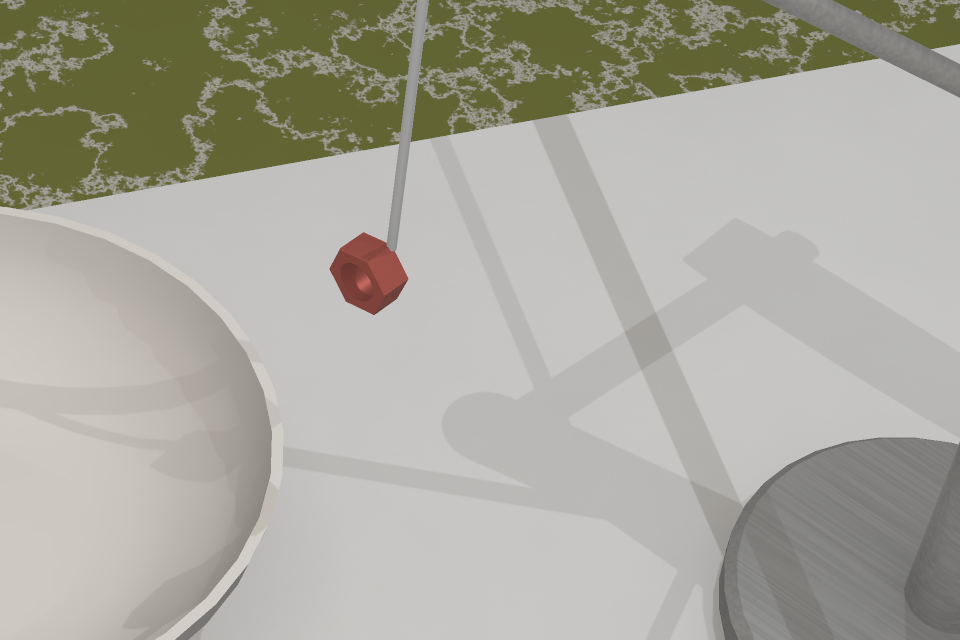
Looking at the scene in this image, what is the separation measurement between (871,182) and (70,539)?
299 mm

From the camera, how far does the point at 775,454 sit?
0.715m

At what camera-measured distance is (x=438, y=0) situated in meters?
1.875

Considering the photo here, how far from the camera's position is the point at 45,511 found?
66.3cm

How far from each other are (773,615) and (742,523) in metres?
0.033

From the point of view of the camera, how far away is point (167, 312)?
0.677 meters

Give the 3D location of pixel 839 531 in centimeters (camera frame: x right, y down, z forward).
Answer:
(10.0, 5.9, 67.9)

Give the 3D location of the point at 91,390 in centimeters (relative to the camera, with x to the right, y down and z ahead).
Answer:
(-10.9, 2.0, 68.4)

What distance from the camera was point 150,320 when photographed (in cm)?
68.0

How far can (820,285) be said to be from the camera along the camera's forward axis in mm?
768

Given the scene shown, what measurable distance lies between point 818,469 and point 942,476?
36 mm

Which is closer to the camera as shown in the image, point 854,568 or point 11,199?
point 854,568

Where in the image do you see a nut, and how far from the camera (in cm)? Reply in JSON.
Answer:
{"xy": [368, 273], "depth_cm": 58.3}

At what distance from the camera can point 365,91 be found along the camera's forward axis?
179.0 centimetres

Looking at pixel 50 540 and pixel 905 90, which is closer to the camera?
pixel 50 540

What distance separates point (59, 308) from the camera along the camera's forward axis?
688 millimetres

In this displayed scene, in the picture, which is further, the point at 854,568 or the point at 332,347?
the point at 332,347
